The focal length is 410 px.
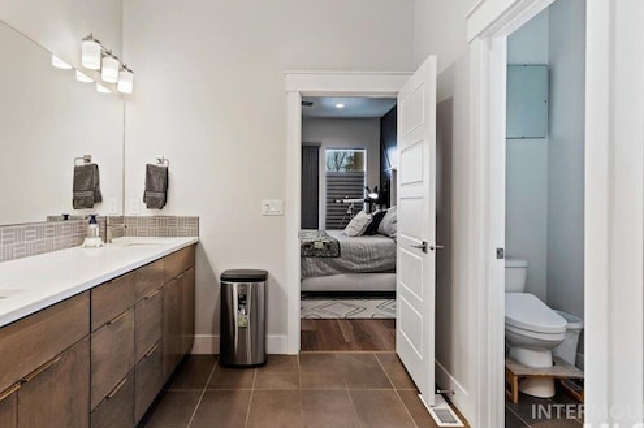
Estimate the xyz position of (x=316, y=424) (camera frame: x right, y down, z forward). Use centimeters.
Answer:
(-3, 111, 218)

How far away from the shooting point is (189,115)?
3.13 meters

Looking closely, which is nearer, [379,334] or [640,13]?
[640,13]

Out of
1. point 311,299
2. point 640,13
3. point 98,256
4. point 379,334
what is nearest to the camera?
point 640,13

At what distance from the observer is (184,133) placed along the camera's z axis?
313 cm

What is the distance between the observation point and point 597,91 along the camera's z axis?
1.35 meters

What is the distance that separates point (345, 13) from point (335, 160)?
465cm

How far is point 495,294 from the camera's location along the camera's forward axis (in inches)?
84.8

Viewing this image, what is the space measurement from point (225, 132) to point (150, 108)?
2.02 ft

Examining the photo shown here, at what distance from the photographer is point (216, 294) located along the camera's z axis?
3.18 meters

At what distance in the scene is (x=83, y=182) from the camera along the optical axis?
259 cm

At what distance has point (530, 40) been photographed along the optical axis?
3.14m

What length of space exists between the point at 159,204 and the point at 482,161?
88.4 inches

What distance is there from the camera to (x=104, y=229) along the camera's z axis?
286cm

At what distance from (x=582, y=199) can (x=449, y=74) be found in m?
1.25

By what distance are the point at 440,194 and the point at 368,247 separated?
206 centimetres

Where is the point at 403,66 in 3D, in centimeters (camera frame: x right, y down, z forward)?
(63, -115, 328)

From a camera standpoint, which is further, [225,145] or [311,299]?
[311,299]

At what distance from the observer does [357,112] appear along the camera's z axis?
721 centimetres

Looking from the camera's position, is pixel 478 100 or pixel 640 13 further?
pixel 478 100

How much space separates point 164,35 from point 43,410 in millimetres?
2813

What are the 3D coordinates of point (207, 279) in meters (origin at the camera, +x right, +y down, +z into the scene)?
(-0.91, 0.51, 3.17)

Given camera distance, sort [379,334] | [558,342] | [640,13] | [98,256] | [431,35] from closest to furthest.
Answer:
[640,13] < [98,256] < [558,342] < [431,35] < [379,334]
